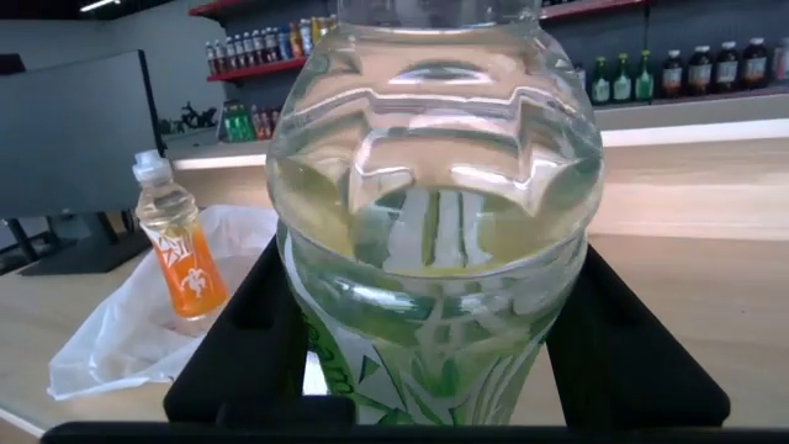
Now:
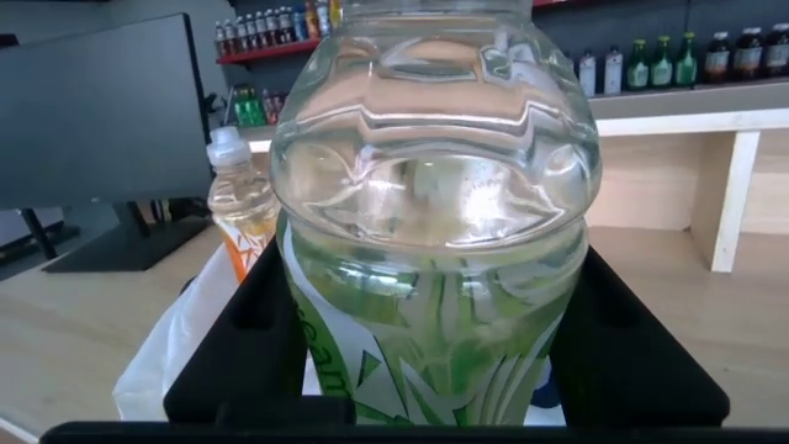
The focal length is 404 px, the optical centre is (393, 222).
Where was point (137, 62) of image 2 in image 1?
[101, 91]
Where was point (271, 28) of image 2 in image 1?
[258, 48]
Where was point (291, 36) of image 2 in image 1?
[277, 55]
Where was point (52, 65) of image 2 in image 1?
[29, 94]
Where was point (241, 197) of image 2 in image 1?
[159, 207]
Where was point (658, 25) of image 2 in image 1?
[619, 43]
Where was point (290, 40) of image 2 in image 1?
[276, 59]
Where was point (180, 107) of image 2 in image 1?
[139, 129]
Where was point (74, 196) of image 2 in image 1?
[50, 207]
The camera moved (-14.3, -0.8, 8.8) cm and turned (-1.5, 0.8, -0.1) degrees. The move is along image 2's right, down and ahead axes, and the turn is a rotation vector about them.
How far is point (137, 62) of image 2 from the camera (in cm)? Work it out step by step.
Same point in image 1: (101, 91)
Lens distortion: small
Corrected for the turn = (101, 91) rotated by (1.5, -0.8, 0.1) degrees = (90, 77)
Disparity in x = 90 - 137 = -47 px
Pixels from centre = 90 - 393 = -303 px
Depth = (focal length * move right - pixels from centre * move ahead) / disparity = (404 * (-14.3) - (-303) * 8.8) / (-47) = (-5777.2 - (-2666.4)) / (-47) = -3110.8 / (-47) = 66.2 cm
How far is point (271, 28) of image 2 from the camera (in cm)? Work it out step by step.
Same point in image 1: (258, 48)
Lens distortion: small
Corrected for the turn = (258, 48) rotated by (1.5, -0.8, 0.1) degrees = (250, 34)
Disparity in x = 250 - 271 = -21 px
Pixels from centre = 250 - 393 = -143 px
Depth = (focal length * move right - pixels from centre * move ahead) / disparity = (404 * (-14.3) - (-143) * 8.8) / (-21) = (-5777.2 - (-1258.4)) / (-21) = -4518.8 / (-21) = 215.2 cm
